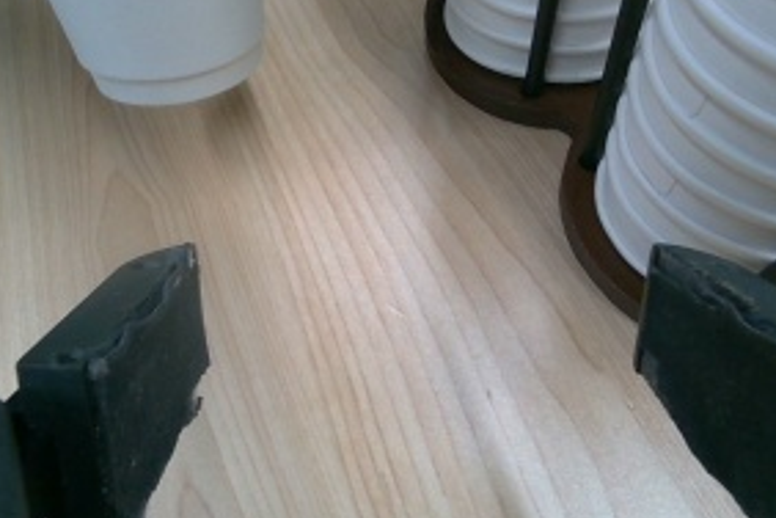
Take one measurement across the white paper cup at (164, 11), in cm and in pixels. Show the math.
Physical size ≈ 6.4 cm
Endpoints: (56, 11), (262, 11)
Size in pixels = 262 - 56 = 206 px
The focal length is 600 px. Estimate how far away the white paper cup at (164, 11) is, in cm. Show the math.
Depth = focal length * physical size / size in pixels = 600 * 6.4 / 206 = 18.6 cm
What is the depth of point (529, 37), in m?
0.205
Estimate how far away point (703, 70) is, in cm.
12.5
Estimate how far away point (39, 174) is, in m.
0.244
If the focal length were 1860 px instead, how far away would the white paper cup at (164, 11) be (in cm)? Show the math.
Depth = focal length * physical size / size in pixels = 1860 * 6.4 / 206 = 57.8 cm
